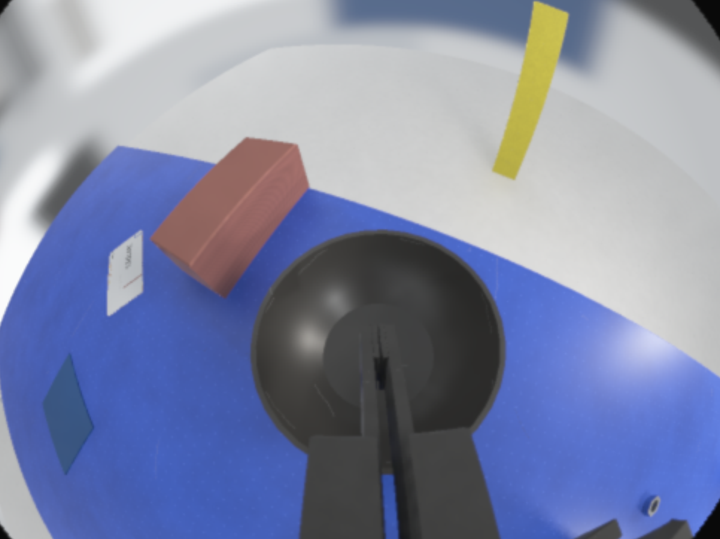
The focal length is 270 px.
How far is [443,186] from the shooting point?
1518 millimetres

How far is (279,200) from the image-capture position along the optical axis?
192 mm

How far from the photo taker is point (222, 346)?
6.23 inches

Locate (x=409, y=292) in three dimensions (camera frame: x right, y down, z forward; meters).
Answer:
(0.029, 0.014, 0.157)

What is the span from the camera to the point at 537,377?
5.27 inches

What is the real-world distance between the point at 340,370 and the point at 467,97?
2.895m

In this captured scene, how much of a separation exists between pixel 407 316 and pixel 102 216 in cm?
41.4

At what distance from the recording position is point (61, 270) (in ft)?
0.694

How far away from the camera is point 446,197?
4.837 feet

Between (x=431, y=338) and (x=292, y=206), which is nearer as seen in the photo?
(x=431, y=338)

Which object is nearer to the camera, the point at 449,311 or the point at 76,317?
the point at 449,311

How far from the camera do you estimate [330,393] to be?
0.444ft

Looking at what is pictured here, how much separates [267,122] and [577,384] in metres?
2.607

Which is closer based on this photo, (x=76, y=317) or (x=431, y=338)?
(x=431, y=338)

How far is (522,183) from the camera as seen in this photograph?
151.6cm

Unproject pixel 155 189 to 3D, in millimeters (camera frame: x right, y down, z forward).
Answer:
(-251, -99, 255)

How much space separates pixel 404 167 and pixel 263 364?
5.549ft

